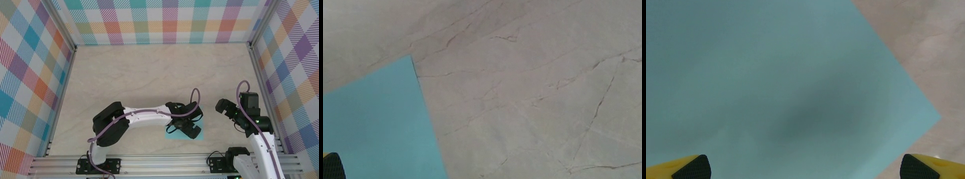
The side of the gripper that the sheet seen at <366, 152> is on is the left.
Along the gripper's pointing direction, the sheet seen at <366, 152> lies ahead of the fingertips by 14 centimeters.
